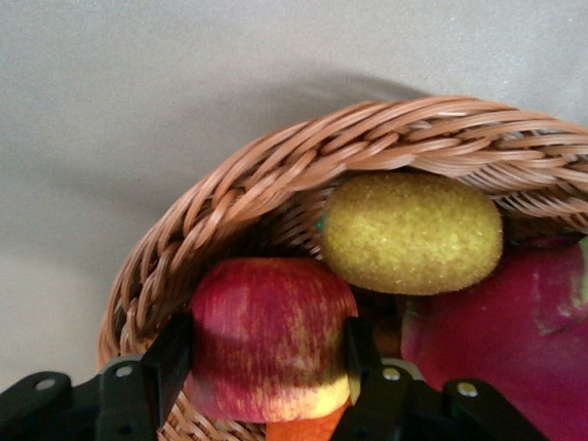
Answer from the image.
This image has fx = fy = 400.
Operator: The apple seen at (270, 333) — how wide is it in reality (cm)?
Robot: 5.3
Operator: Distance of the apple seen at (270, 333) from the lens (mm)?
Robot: 136
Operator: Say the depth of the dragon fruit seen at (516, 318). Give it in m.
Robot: 0.131
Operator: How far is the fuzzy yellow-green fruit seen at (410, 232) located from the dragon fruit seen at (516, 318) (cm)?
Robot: 4.6
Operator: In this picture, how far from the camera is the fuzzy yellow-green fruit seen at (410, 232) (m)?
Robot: 0.130
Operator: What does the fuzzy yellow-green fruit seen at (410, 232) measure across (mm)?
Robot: 43
